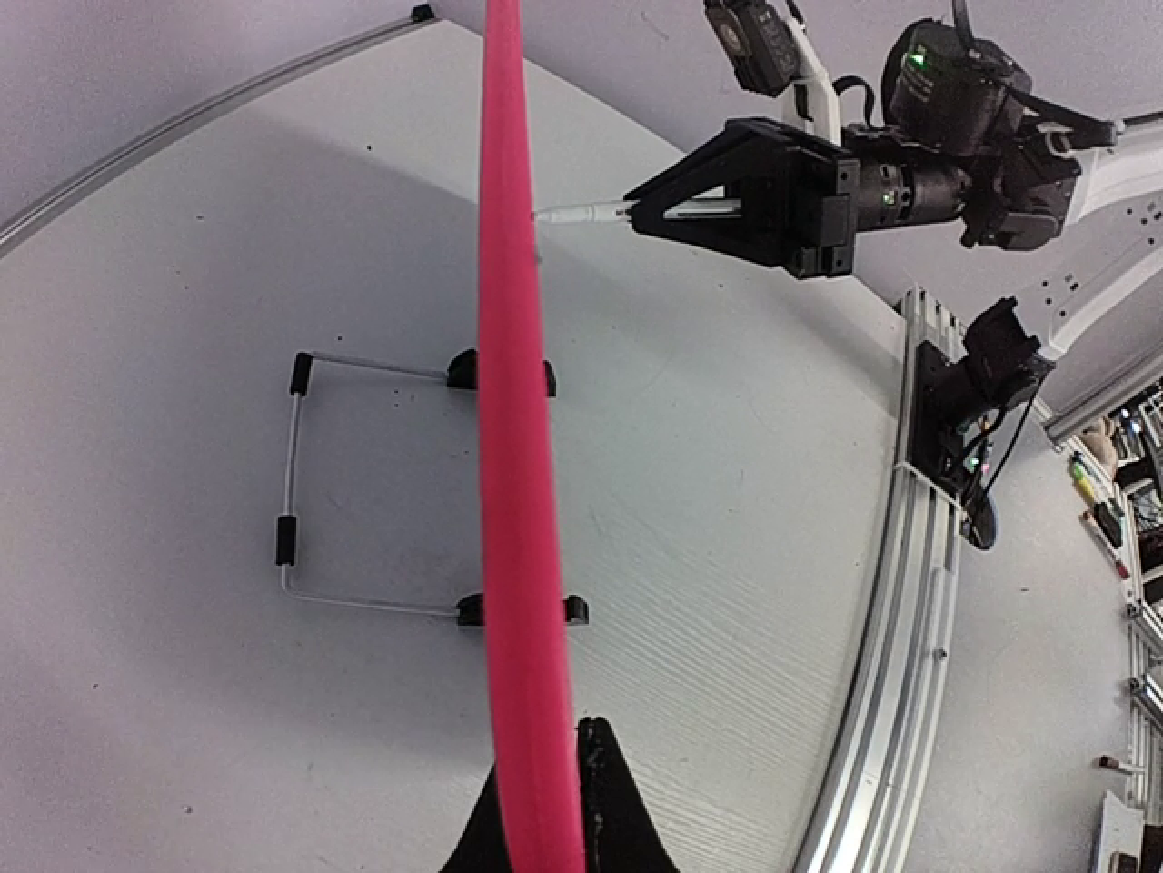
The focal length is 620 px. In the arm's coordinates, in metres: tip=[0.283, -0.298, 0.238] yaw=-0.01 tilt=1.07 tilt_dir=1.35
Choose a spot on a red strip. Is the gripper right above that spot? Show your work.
Red strip: at (518, 510)
Spot straight below the gripper: (408, 765)
Error right in the picture ≈ -0.024 m, ignoring height (the point only appears right of the landing spot because of the viewpoint)
Error up in the picture ≈ 0.015 m
Picture right, in the arm's axes = (cos(yaw), sin(yaw)) = (cos(-0.01), sin(-0.01)) = (1.000, -0.010)
Picture up, in the arm's axes = (-sin(yaw), cos(yaw)) = (0.010, 1.000)
Move = error right · picture right + error up · picture up = -0.024 · (1.000, -0.010) + 0.015 · (0.010, 1.000) = (-0.024, 0.015) m
Goal = tip + move = (0.283, -0.298) + (-0.024, 0.015) = (0.259, -0.283) m
Distance to move = √((-0.024)² + 0.015²) = 0.028 m
Lined up (within 0.02 m)? 0.028 ≥ 0.02, so no
